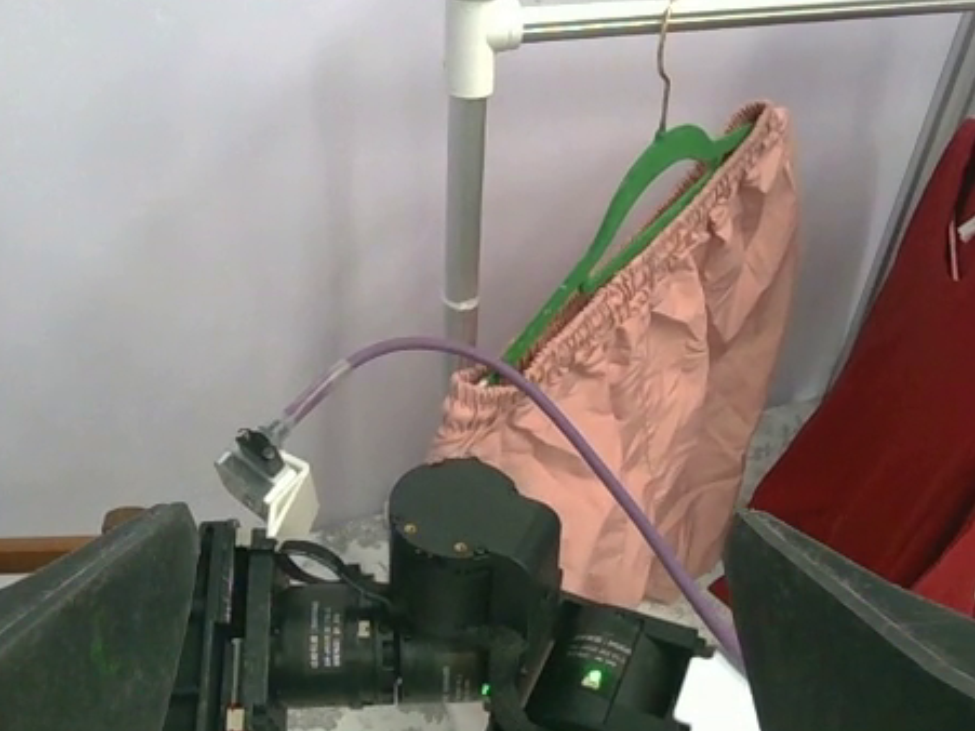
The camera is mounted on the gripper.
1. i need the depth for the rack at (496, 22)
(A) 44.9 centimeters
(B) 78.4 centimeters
A
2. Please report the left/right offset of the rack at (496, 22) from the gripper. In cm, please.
1.0 centimeters right
